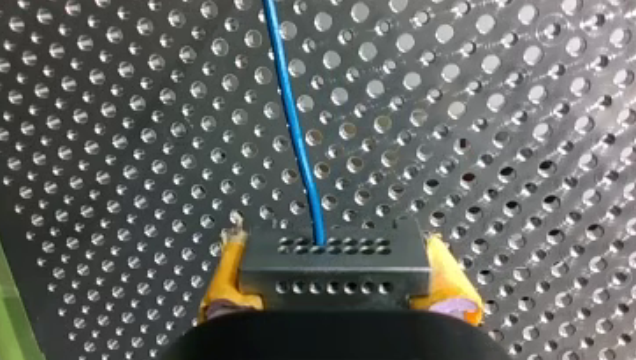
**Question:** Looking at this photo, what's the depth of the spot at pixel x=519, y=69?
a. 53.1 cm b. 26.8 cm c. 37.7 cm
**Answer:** b

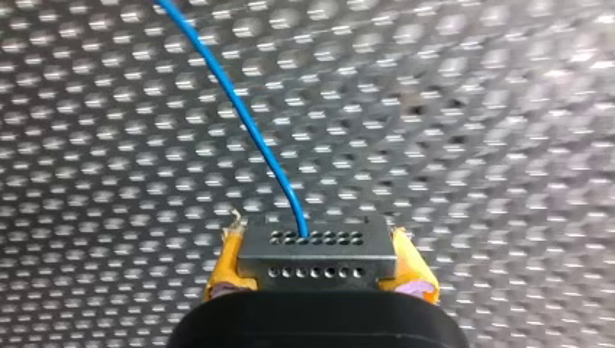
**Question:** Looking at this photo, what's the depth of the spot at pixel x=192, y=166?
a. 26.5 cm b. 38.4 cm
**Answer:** a

